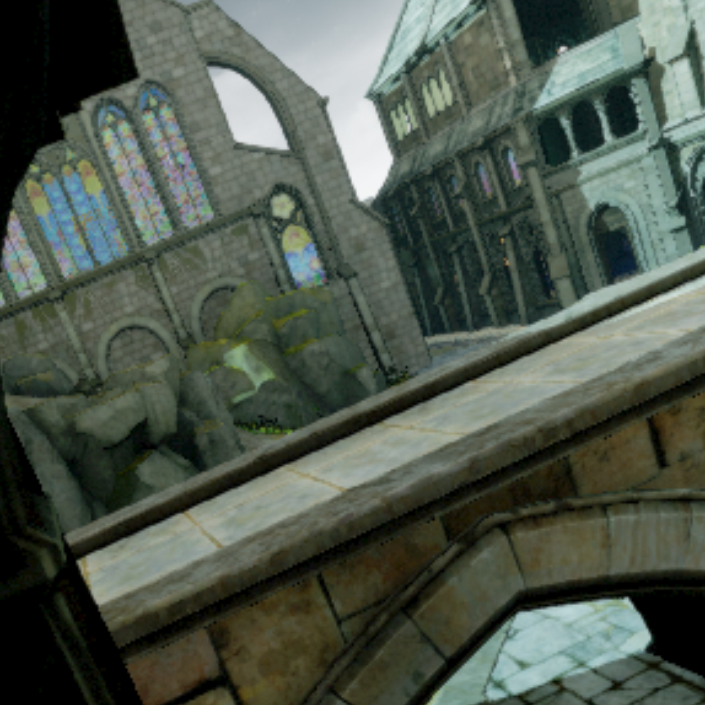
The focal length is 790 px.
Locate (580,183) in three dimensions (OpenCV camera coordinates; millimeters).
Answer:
(9369, -6863, 38840)

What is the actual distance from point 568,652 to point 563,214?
96.5ft

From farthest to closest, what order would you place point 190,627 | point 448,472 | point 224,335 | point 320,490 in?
1. point 224,335
2. point 320,490
3. point 448,472
4. point 190,627

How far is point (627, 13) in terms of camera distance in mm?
41760

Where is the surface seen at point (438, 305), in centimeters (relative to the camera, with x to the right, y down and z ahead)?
(459, -233, 4944)

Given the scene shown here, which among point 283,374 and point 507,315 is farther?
point 507,315

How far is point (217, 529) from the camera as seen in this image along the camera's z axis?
7.64 metres

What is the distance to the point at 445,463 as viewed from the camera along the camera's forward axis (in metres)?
6.34

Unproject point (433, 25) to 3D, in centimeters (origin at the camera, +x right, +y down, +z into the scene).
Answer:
(340, -1577, 4467)

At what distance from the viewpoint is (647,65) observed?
122 feet

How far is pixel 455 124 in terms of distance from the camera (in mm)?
45165

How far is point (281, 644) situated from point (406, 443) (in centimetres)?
308

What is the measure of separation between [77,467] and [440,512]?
1932 cm

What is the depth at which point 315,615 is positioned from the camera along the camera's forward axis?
232 inches

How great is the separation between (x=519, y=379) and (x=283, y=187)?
3287cm

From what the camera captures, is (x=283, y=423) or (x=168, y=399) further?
(x=283, y=423)

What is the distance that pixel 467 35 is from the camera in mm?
42246

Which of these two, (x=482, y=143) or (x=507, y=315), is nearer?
(x=482, y=143)

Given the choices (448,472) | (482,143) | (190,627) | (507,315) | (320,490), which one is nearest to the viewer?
(190,627)

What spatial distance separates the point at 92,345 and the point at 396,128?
2391 centimetres

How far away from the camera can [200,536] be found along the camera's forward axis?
7.59 metres

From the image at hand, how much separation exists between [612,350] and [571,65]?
32381mm

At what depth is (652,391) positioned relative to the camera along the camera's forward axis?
22.4 feet
